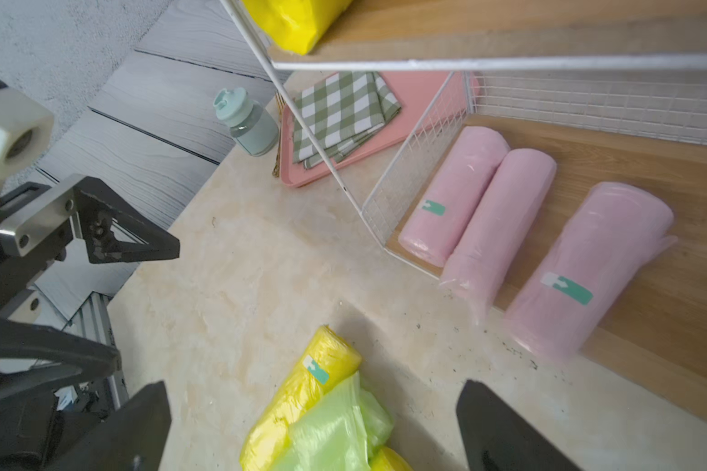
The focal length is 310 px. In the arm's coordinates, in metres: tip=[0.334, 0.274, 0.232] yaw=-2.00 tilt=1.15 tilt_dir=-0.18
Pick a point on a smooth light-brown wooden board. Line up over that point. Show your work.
Smooth light-brown wooden board: at (674, 337)
Spot straight below the gripper: (447, 430)
Error right in the picture ≈ 0.160 m
Error up in the picture ≈ 0.046 m
Picture right, in the arm's axes = (cos(yaw), sin(yaw)) = (cos(-2.00), sin(-2.00)) = (-0.416, -0.909)
Picture up, in the arm's axes = (-sin(yaw), cos(yaw)) = (0.909, -0.416)
Move = error right × picture right + error up × picture up = 0.160 × (-0.416, -0.909) + 0.046 × (0.909, -0.416) = (-0.025, -0.165) m
New position = tip + move = (0.334, 0.274) + (-0.025, -0.165) = (0.309, 0.109) m
Length of the move = √((-0.025)² + (-0.165)²) = 0.167 m
Already lined up (within 0.02 m)? 0.167 ≥ 0.02, so no
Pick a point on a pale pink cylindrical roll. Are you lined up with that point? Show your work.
Pale pink cylindrical roll: at (438, 220)
Spot straight below the gripper: (447, 430)
Error right in the picture ≈ 0.036 m (as if seen from straight overhead; perspective puts the point's pixel left of the landing spot)
Error up in the picture ≈ 0.146 m
Picture right, in the arm's axes = (cos(yaw), sin(yaw)) = (cos(-2.00), sin(-2.00)) = (-0.416, -0.909)
Picture up, in the arm's axes = (-sin(yaw), cos(yaw)) = (0.909, -0.416)
Move = error right × picture right + error up × picture up = 0.036 × (-0.416, -0.909) + 0.146 × (0.909, -0.416) = (0.118, -0.093) m
New position = tip + move = (0.334, 0.274) + (0.118, -0.093) = (0.452, 0.181) m
Length of the move = √(0.118² + (-0.093)²) = 0.150 m
Lined up (within 0.02 m)? 0.150 ≥ 0.02, so no
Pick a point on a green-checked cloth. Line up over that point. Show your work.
Green-checked cloth: at (347, 106)
Spot straight below the gripper: (447, 430)
Error right in the picture ≈ -0.054 m
Error up in the picture ≈ 0.401 m
Picture right, in the arm's axes = (cos(yaw), sin(yaw)) = (cos(-2.00), sin(-2.00)) = (-0.416, -0.909)
Picture up, in the arm's axes = (-sin(yaw), cos(yaw)) = (0.909, -0.416)
Move = error right × picture right + error up × picture up = -0.054 × (-0.416, -0.909) + 0.401 × (0.909, -0.416) = (0.387, -0.118) m
New position = tip + move = (0.334, 0.274) + (0.387, -0.118) = (0.721, 0.156) m
Length of the move = √(0.387² + (-0.118)²) = 0.405 m
Already lined up (within 0.02 m)? 0.405 ≥ 0.02, so no
